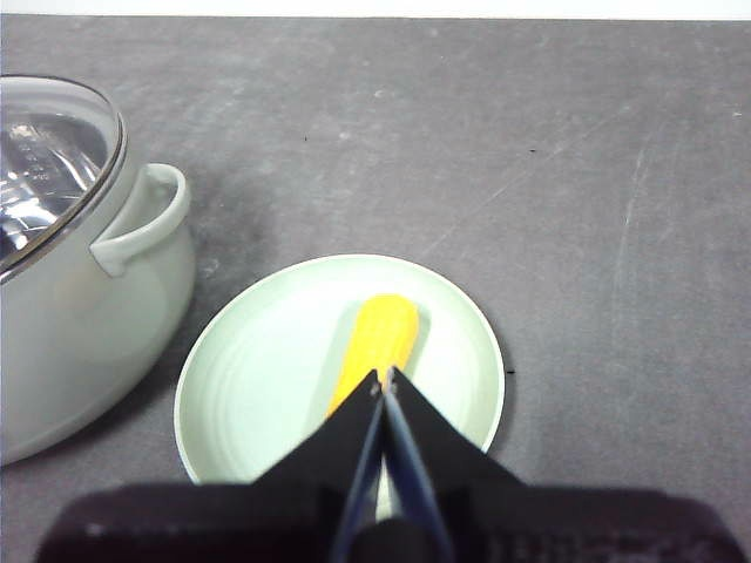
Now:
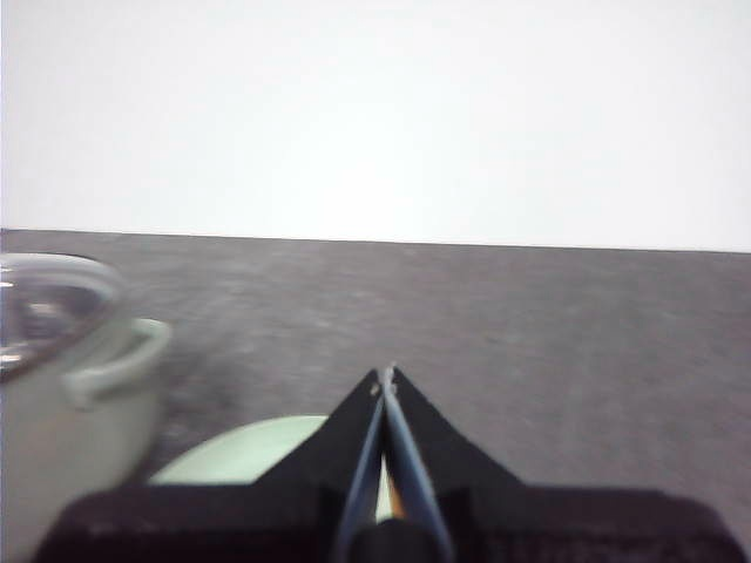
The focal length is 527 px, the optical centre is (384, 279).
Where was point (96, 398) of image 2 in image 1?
[127, 262]
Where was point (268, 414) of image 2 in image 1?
[302, 246]
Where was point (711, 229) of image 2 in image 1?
out of view
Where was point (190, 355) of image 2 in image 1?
[205, 178]
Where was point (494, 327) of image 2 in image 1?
[538, 134]
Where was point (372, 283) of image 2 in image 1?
[393, 78]
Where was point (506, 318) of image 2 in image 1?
[551, 121]
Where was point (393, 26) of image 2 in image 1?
out of view
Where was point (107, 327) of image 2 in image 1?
[120, 181]
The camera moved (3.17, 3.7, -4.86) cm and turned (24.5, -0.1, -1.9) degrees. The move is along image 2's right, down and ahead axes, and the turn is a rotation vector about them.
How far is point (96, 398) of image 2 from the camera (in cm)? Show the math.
Match in image 1: (127, 262)
Lens distortion: small
Corrected for the turn = (127, 262) rotated by (-24.5, 0.1, 1.9) degrees = (105, 489)
Shift in y = 489 - 398 = 91 px
Pixels from centre = 489 - 279 = 210 px
Depth = (focal length · move down - pixels from centre · move ahead) / shift = (527 · 3.7 - 210 · (-4.86)) / 91 = (1949.9 - (-1020.6)) / 91 = 2970.5 / 91 = 32.6 cm
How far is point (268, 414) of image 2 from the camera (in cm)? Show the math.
Match in image 1: (302, 246)
Lens distortion: small
Corrected for the turn = (302, 246) rotated by (-24.5, 0.1, 1.9) degrees = (295, 477)
Shift in y = 477 - 414 = 63 px
Pixels from centre = 477 - 279 = 198 px
Depth = (focal length · move down - pixels from centre · move ahead) / shift = (527 · 3.7 - 198 · (-4.86)) / 63 = (1949.9 - (-962.28)) / 63 = 2912.18 / 63 = 46.2 cm
